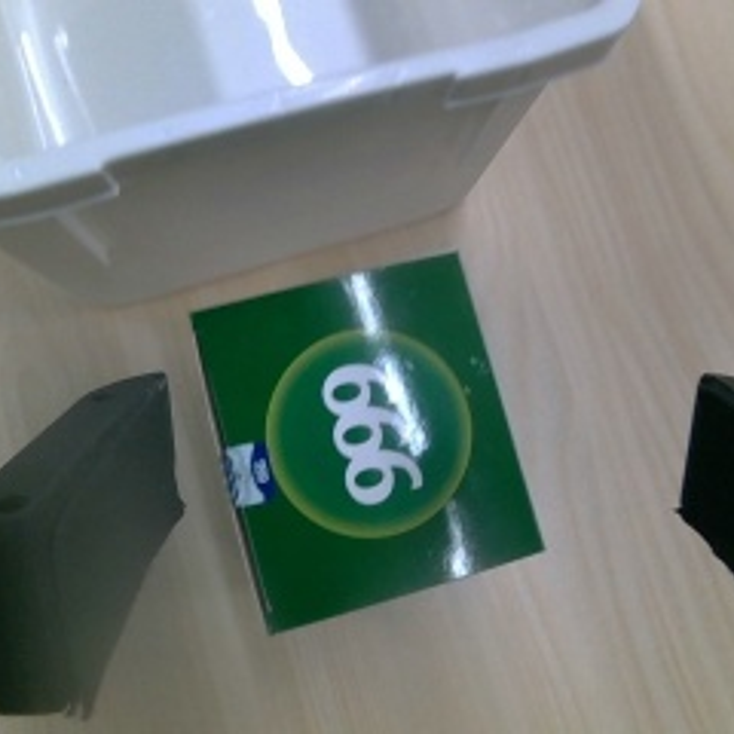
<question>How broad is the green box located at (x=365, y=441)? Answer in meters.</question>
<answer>around 0.072 meters</answer>
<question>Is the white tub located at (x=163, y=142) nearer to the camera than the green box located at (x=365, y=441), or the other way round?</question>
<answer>the white tub</answer>
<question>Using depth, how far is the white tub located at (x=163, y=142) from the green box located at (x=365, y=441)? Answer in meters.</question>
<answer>around 0.085 meters</answer>
